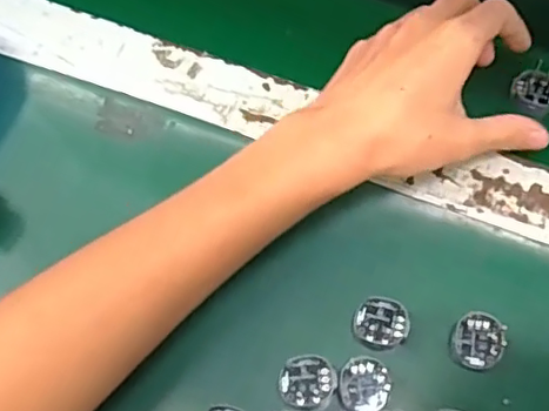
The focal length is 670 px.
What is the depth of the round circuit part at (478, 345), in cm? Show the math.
Opposite edges: (478, 311), (478, 372)
True size ≈ 3.1 cm
Apparent size = 372 - 311 = 61 px
Depth = focal length * true size / apparent size = 670 * 3.1 / 61 = 34.0 cm
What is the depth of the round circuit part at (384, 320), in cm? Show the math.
Opposite edges: (352, 324), (410, 324)
True size ≈ 3.0 cm
Apparent size = 410 - 352 = 58 px
Depth = focal length * true size / apparent size = 670 * 3.0 / 58 = 34.7 cm
